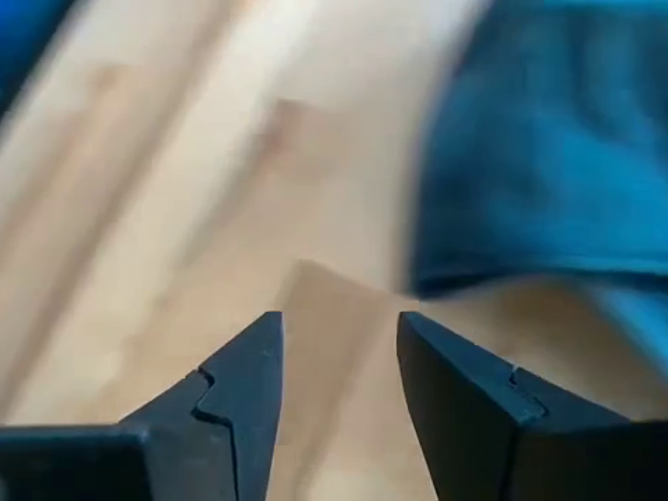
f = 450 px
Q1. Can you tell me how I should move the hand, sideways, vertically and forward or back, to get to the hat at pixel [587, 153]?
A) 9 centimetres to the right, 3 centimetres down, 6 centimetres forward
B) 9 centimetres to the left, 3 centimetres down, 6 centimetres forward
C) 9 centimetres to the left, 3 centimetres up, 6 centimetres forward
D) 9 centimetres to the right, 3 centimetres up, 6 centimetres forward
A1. D)

